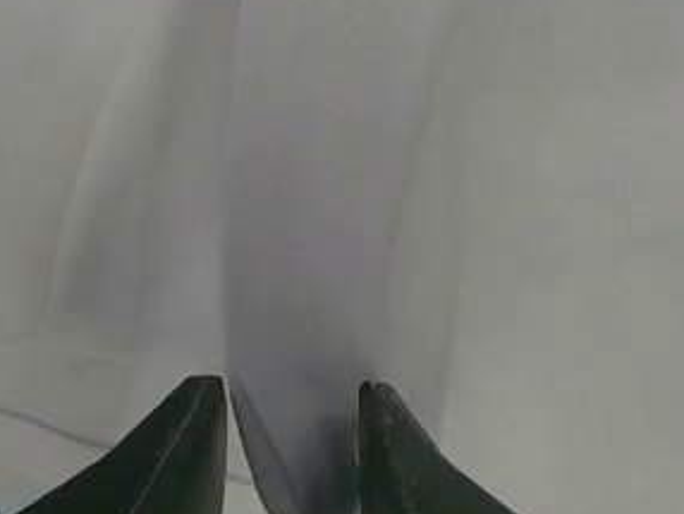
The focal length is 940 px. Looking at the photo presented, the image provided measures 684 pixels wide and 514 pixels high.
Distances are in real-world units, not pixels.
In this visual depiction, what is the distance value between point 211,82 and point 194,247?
0.034 m

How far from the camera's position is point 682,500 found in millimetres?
222

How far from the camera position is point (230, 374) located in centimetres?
19.6

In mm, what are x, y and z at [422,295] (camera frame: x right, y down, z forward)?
(17, 8, 194)

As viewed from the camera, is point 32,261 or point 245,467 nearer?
point 32,261

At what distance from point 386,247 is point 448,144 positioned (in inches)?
0.96

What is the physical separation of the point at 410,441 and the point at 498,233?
83mm

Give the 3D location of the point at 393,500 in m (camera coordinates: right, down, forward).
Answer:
(0.005, 0.025, 0.096)

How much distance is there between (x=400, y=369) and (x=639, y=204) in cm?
6.0

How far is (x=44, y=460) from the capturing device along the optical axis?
0.668 feet

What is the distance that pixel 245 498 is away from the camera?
212 mm

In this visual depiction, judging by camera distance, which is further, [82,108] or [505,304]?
[505,304]

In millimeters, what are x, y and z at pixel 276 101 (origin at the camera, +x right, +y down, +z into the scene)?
(-12, -29, 174)

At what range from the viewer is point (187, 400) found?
0.130 m

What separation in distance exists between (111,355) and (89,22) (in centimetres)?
6.8

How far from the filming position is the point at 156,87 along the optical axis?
17.1 cm

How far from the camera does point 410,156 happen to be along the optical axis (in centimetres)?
18.1

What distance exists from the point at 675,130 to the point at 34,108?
123 mm

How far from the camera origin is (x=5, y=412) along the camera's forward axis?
19.8 centimetres

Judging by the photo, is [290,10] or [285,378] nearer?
[290,10]

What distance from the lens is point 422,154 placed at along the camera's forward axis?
0.181 metres
